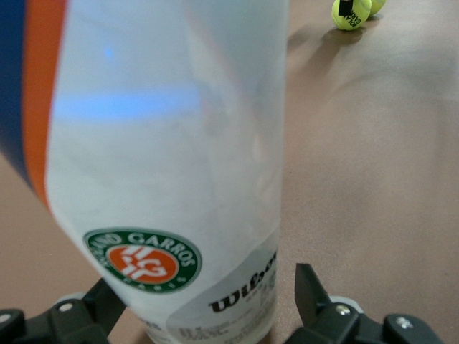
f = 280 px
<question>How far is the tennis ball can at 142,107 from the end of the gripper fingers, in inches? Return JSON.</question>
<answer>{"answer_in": 5.2}</answer>
